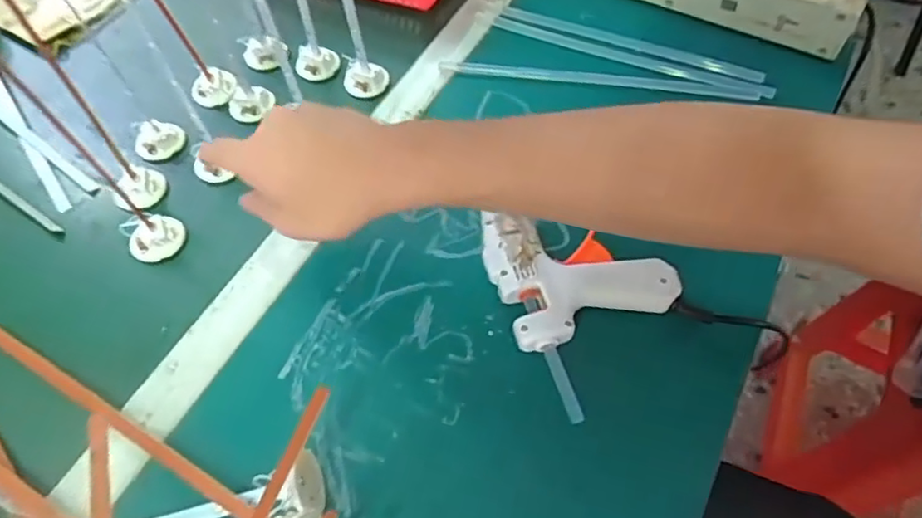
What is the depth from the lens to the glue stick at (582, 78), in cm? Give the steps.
Edge pixels: (443, 66), (760, 95)
Actual size across the line of sight ~ 27.1 cm
Size in pixels = sqrt((760 - 443)**2 + (95 - 66)**2) = 318 px
Focal length ~ 620 px
Depth = focal length * actual size / size in pixels = 620 * 27.1 / 318 = 52.8 cm
